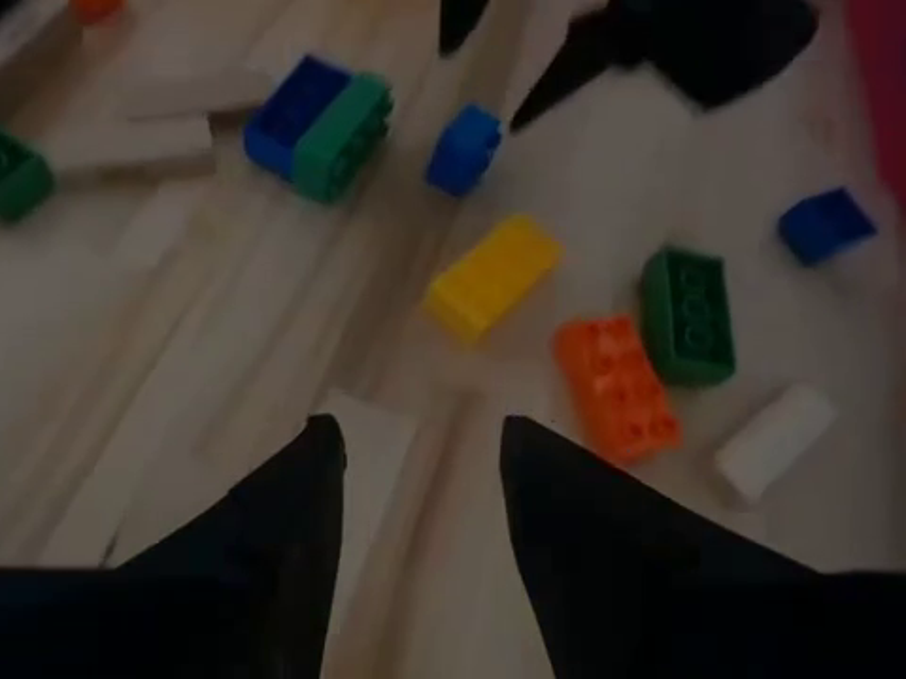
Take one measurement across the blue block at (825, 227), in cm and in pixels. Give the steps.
Real size ≈ 3.2 cm
Opposite edges: (811, 198), (837, 251)
Size in the image = √((837 - 811)² + (251 - 198)²) = 59 px
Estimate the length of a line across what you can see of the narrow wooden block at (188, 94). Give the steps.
Real size ≈ 7.7 cm
Opposite edges: (120, 101), (275, 87)
Size in the image = √((275 - 120)² + (101 - 87)²) = 156 px
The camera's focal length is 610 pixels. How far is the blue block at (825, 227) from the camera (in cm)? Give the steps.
Distance = focal length · real size / size in the image = 610 · 3.2 / 59 = 33.1 cm
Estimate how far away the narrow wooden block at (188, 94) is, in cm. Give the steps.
Distance = focal length · real size / size in the image = 610 · 7.7 / 156 = 30.1 cm
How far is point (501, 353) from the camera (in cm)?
28.7
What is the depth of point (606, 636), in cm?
7.1
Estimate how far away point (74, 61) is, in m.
0.328
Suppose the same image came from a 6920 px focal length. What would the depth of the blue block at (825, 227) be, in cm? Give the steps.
Distance = focal length · real size / size in the image = 6920 · 3.2 / 59 = 375.3 cm
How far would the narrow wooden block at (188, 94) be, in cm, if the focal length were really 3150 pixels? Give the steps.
Distance = focal length · real size / size in the image = 3150 · 7.7 / 156 = 155.5 cm
